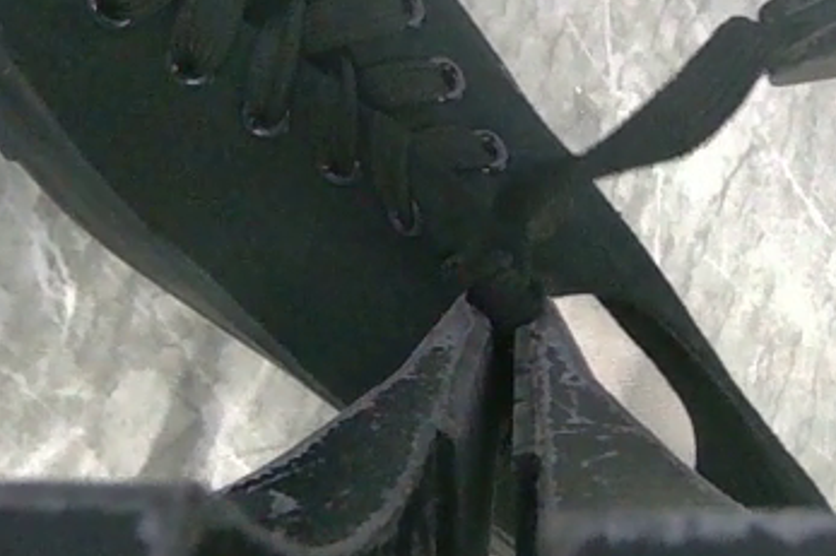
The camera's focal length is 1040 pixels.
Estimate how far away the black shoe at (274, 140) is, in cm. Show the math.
Real span: about 8.3 cm
Endpoints: (124, 257), (456, 1)
Span in pixels = sqrt((456 - 124)^2 + (257 - 1)^2) = 419 px
Distance from the camera = focal length * real span / span in pixels = 1040 * 8.3 / 419 = 20.6 cm
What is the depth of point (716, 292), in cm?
30.6
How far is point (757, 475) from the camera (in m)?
0.224
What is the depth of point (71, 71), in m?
0.186
